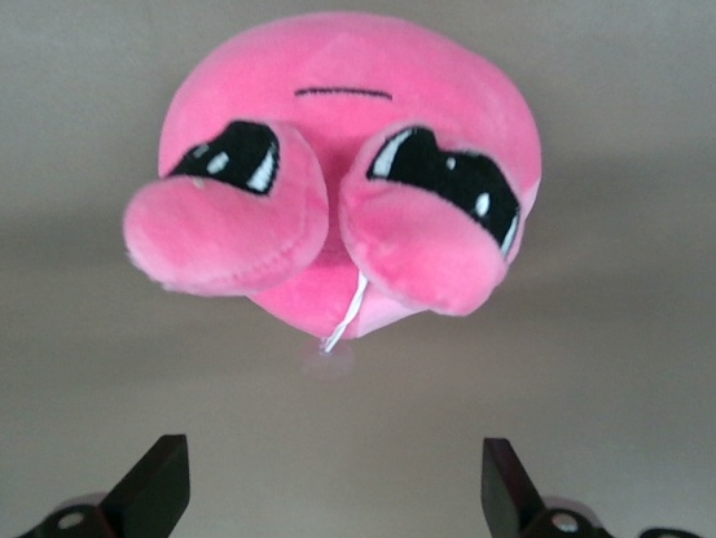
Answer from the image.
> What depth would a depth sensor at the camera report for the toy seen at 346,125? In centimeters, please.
approx. 17.3 cm
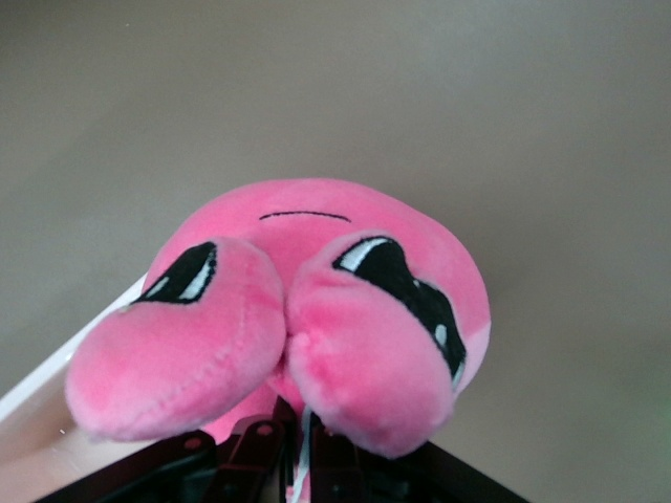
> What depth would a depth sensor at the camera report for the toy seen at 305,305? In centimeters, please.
approx. 12.0 cm
